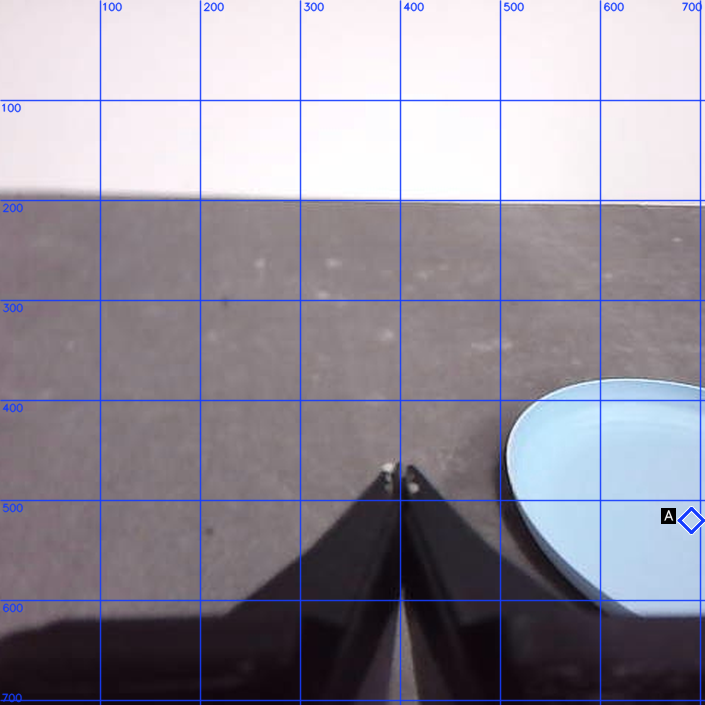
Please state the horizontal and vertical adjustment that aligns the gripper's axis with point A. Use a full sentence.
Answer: To point right at point A, I need to shift 0.145 m right and 0.124 m down.
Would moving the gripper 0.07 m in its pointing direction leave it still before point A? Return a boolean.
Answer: True
